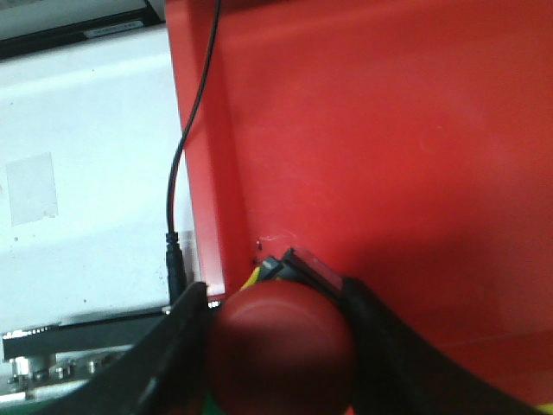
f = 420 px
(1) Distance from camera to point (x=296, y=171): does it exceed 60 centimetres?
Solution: no
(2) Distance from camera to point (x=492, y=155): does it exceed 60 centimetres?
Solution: no
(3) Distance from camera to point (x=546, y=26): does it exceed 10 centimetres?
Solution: yes
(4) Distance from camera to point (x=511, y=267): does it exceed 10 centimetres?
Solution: yes
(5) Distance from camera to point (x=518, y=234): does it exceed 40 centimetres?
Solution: no
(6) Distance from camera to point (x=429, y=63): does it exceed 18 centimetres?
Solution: yes
